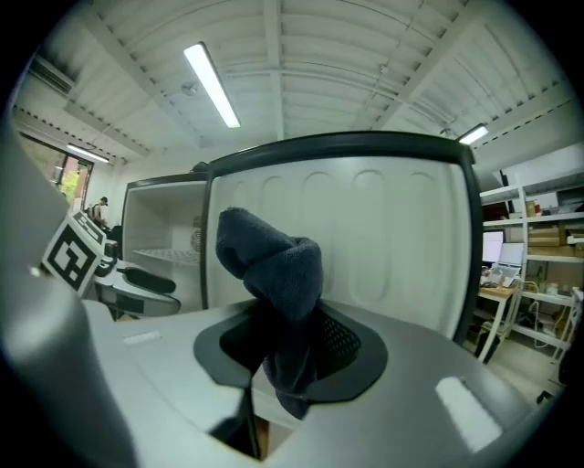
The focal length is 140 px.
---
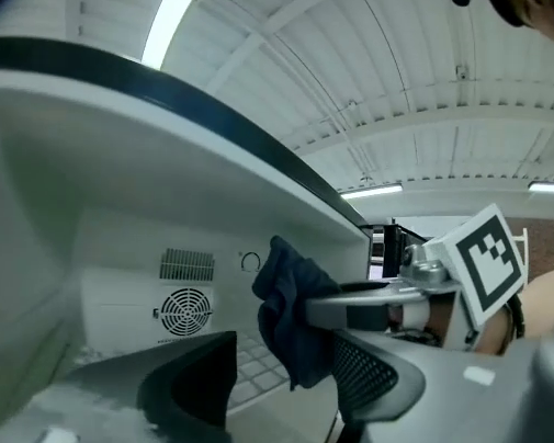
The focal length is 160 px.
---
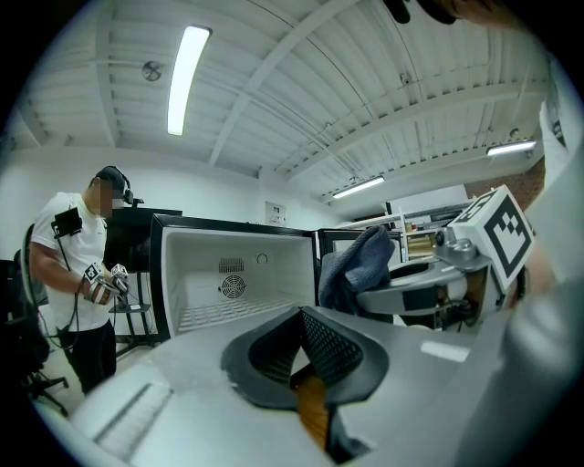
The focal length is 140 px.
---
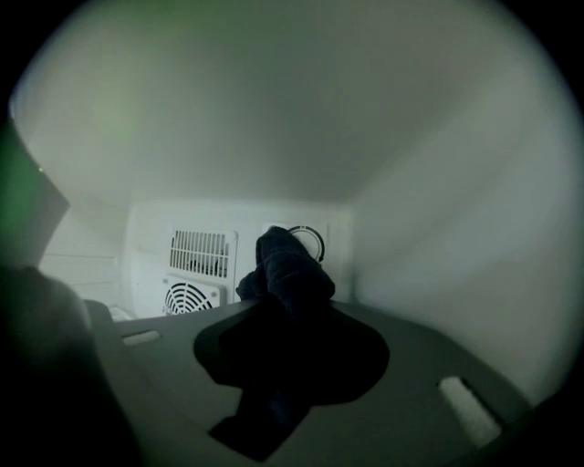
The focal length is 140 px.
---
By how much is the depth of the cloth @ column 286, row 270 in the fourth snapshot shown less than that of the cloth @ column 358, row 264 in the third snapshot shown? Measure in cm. 3.8 centimeters
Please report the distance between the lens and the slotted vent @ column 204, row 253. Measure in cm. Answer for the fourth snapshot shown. 13.4 centimeters
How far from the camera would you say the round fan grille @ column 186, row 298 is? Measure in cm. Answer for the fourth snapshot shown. 12.1 centimeters
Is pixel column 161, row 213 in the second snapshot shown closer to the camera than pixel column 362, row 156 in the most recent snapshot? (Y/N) N
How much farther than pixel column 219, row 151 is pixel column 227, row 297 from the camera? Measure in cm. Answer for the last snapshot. 5.7 centimeters
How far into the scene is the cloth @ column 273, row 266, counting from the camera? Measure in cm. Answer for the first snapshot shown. 6.6 centimeters
